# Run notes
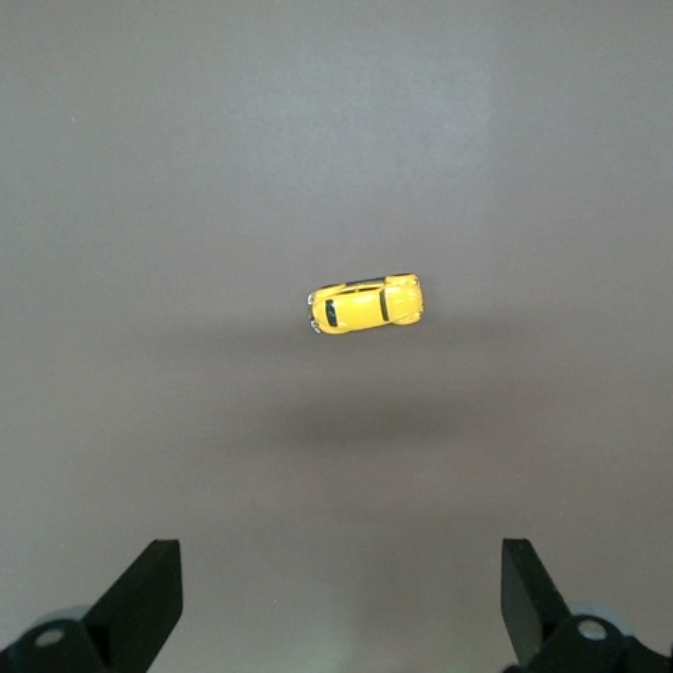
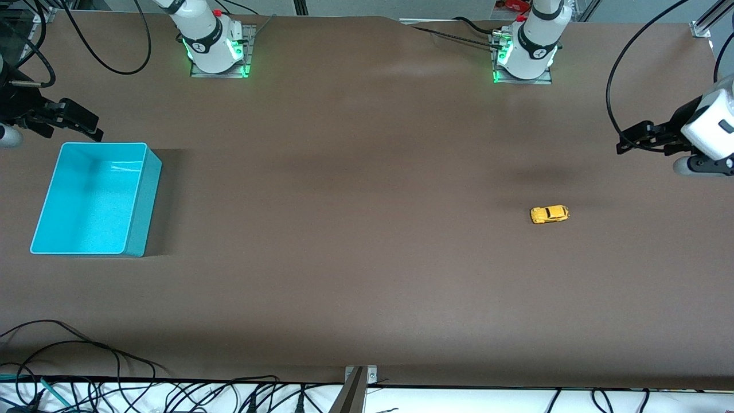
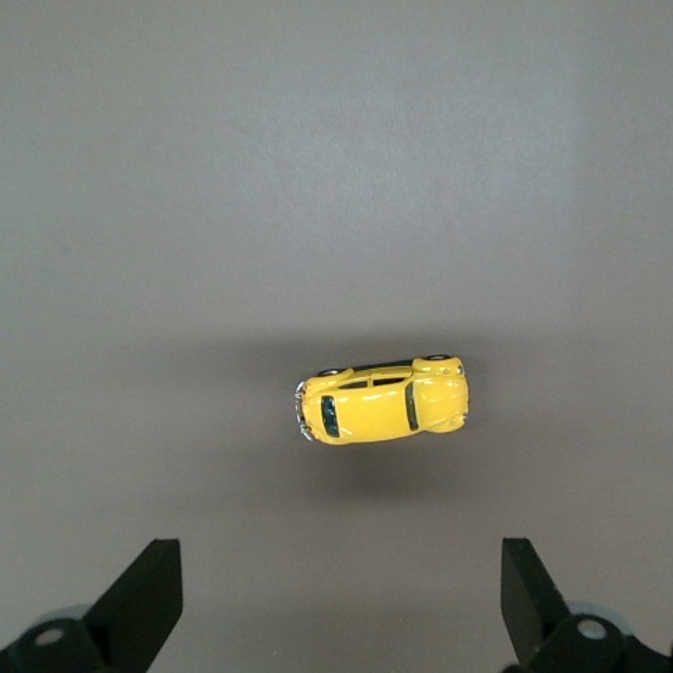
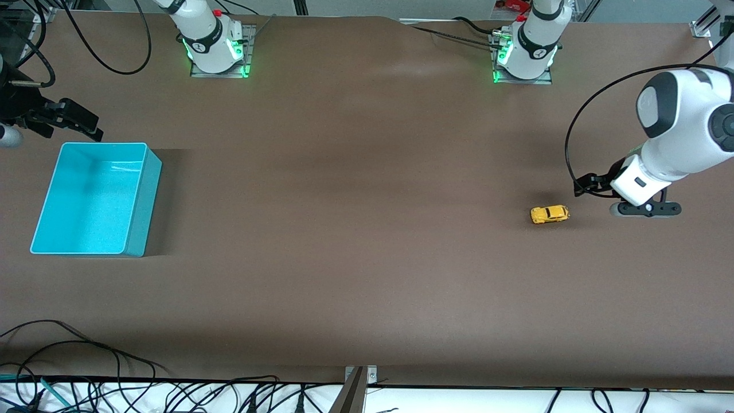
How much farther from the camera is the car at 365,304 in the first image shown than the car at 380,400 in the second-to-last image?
0.178 m.
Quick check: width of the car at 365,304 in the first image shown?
Approximately 0.047 m.
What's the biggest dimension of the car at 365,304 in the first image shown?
Approximately 0.107 m.
